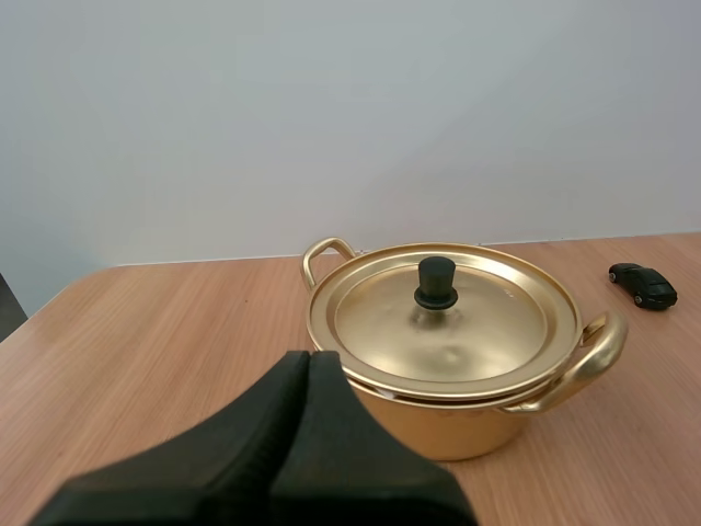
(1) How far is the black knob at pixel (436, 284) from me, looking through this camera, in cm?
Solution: About 25.9 cm
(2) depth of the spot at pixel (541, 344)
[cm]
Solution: About 23.6 cm
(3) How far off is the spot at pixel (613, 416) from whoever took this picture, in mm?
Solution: About 273 mm
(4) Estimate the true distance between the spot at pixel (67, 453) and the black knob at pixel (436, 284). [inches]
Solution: About 10.5 in
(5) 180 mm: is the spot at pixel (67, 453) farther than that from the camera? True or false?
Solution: True
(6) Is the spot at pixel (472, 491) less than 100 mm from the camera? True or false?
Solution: False
